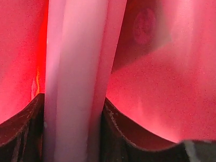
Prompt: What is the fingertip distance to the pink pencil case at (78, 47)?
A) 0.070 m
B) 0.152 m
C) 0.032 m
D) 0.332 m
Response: A

